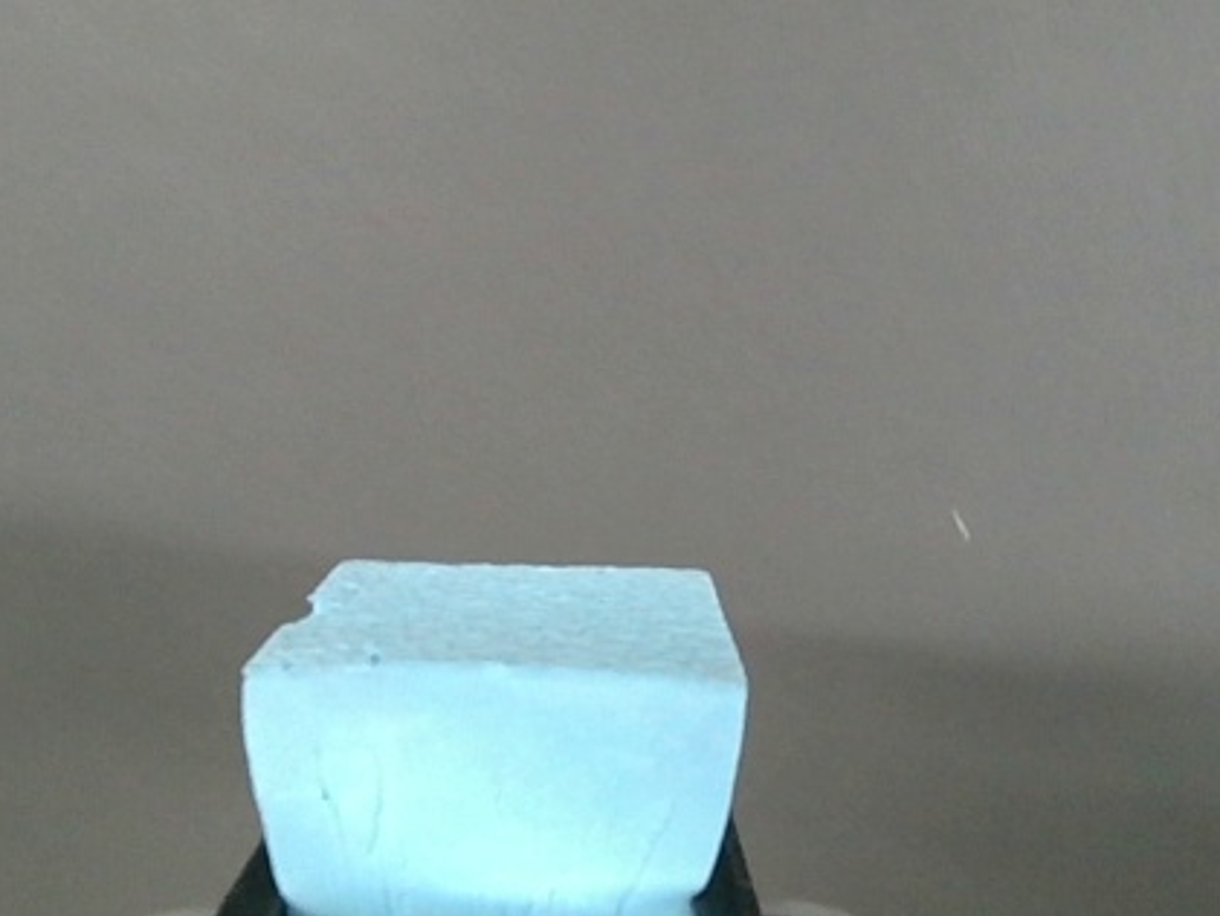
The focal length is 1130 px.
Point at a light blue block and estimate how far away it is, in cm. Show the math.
Position in the image: (496, 746)
Opposite edges: (273, 860), (714, 860)
Size in the image = 714 - 273 = 441 px
Real size ~ 4.9 cm
Depth = focal length * real size / size in the image = 1130 * 4.9 / 441 = 12.6 cm
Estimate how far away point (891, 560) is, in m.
0.389
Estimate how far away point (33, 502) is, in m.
0.400
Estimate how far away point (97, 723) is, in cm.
41.2
